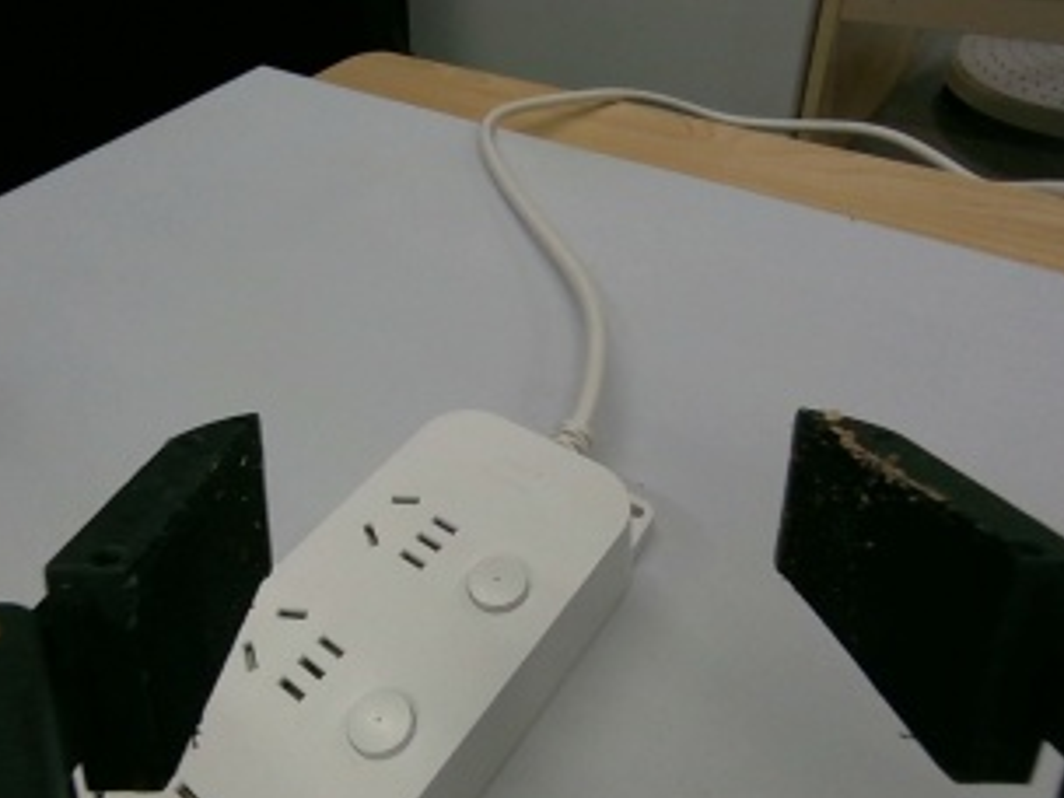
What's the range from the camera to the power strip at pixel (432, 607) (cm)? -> Approx. 18.9 cm.
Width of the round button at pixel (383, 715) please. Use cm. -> Approx. 1.5 cm.
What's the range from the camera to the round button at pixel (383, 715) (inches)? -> Approx. 6.6 in.
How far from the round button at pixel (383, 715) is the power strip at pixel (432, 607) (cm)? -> Approx. 3.0 cm.
